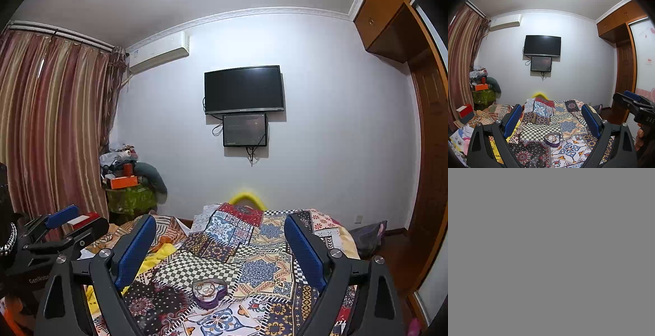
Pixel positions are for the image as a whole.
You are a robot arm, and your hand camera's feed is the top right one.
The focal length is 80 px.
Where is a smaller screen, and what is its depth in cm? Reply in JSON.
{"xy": [541, 63], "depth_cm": 146.2}
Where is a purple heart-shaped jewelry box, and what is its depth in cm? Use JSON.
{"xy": [552, 140], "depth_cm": 36.3}
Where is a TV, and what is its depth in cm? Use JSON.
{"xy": [542, 45], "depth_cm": 141.9}
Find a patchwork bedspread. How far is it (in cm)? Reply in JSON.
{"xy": [564, 124], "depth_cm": 52.8}
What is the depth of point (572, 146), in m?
0.293
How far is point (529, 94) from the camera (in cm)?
159.0
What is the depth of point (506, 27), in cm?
131.6
